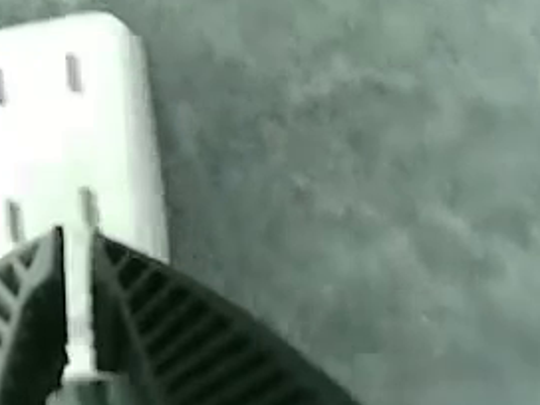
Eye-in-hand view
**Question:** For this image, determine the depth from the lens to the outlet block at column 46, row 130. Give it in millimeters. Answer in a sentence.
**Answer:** The camera sees the outlet block at column 46, row 130 at a depth of 129 millimetres.

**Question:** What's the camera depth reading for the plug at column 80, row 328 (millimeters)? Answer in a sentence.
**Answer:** The plug at column 80, row 328 has a depth from the camera of 130 millimetres.

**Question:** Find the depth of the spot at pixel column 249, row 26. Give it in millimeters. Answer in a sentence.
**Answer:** The distance from the camera to the spot at pixel column 249, row 26 is 162 millimetres.

